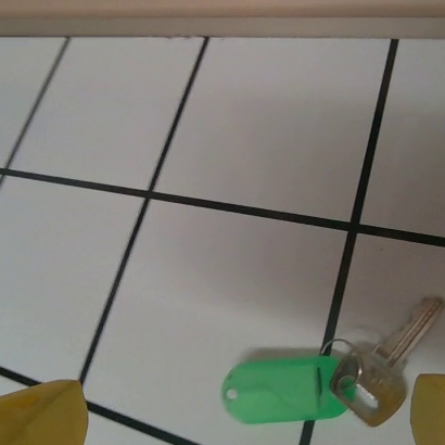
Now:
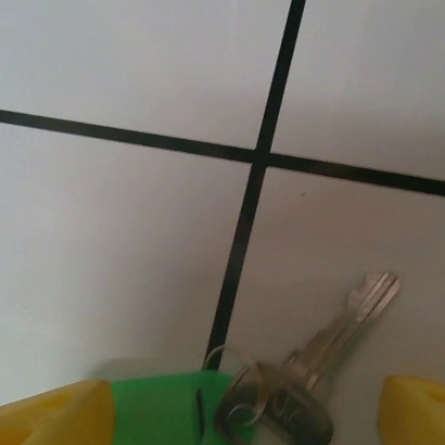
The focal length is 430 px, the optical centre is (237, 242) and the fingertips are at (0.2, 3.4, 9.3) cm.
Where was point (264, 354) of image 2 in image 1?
[360, 346]
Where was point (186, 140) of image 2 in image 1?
[299, 215]
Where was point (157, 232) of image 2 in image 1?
[285, 272]
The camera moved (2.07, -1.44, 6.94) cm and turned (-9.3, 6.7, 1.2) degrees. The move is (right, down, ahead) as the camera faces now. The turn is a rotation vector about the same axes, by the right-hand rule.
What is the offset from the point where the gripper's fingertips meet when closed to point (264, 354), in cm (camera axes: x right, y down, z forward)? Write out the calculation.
Match in image 1: (360, 346)
Lens distortion: small
Without the rotation = (360, 346) rotated by (9.3, -6.7, -1.2) degrees = (306, 271)
Disparity in y = 271 - 354 = -83 px
Pixels from centre = 271 - 242 = 29 px
Depth = (focal length * move down - pixels from centre * move ahead) / disparity = (430 * (-1.44) - 29 * 6.94) / (-83) = (-619.2 - 201.26) / (-83) = -820.46 / (-83) = 9.9 cm
Right of the camera = (x - centre x) * depth / focal length = (264 - 237) * 9.9 / 430 = 0.6 cm
Down from the camera = (y - centre y) * depth / focal length = (354 - 242) * 9.9 / 430 = 2.6 cm
From the fingertips = (right, down, depth) - fingertips = (0.6, 2.6, 9.9) - (0.2, 3.4, 9.3) = (0.4, -0.8, 0.6) cm
Between the fingers? maybe
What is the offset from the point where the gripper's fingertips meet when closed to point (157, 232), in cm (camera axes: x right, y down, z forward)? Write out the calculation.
Match in image 1: (285, 272)
Lens distortion: small
Without the rotation = (285, 272) rotated by (9.3, -6.7, -1.2) degrees = (234, 202)
Disparity in x = 234 - 157 = 77 px
Pixels from centre = 234 - 237 = -3 px
Depth = (focal length * move right - pixels from centre * move ahead) / disparity = (430 * 2.07 - (-3) * 6.94) / 77 = (890.1 - (-20.82)) / 77 = 910.92 / 77 = 11.8 cm
Right of the camera = (x - centre x) * depth / focal length = (157 - 237) * 11.8 / 430 = -2.2 cm
Down from the camera = (y - centre y) * depth / focal length = (232 - 242) * 11.8 / 430 = -0.3 cm
From the fingertips = (right, down, depth) - fingertips = (-2.2, -0.3, 11.8) - (0.2, 3.4, 9.3) = (-2.4, -3.7, 2.5) cm
Between the fingers? no
